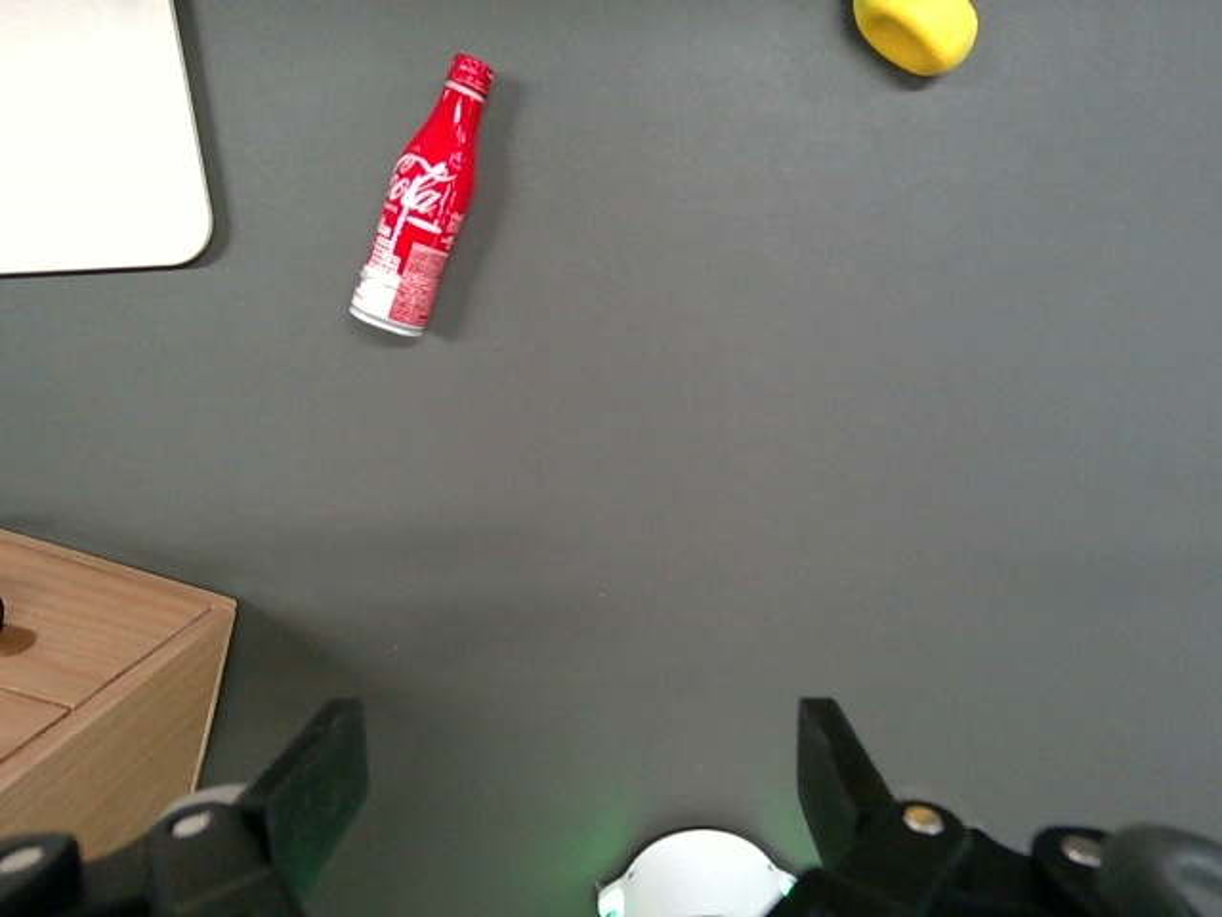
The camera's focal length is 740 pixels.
**Question:** How wide is the bottle from the gripper's point of view? Measure in cm.
**Answer:** 5.2

**Question:** How long would the bottle be if I held it up to a ruler? Measure in cm.
**Answer:** 18.9

**Question:** Need depth of the cabinet from the camera. Measure in cm.
**Answer:** 45.1

